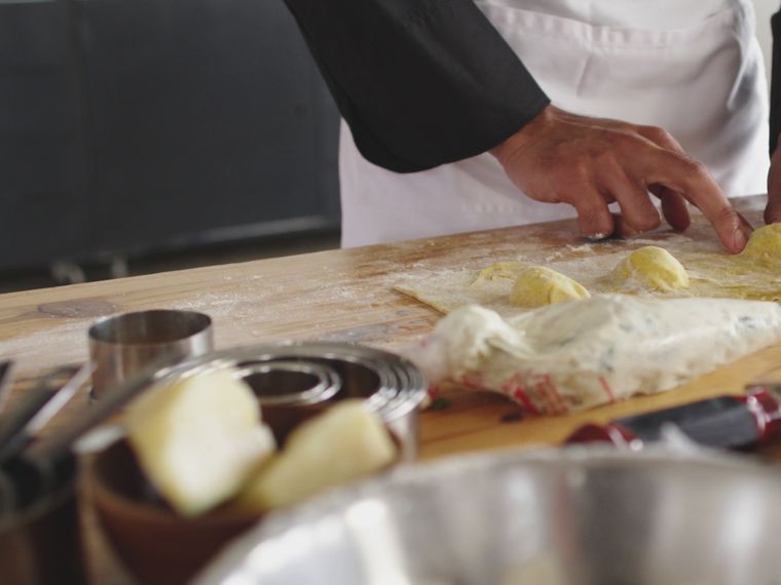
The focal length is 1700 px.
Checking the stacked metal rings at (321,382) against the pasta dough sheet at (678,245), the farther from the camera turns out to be the pasta dough sheet.
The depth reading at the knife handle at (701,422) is 705mm.
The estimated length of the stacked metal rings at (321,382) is 113mm.
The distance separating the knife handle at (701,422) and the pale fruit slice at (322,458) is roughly 170mm.
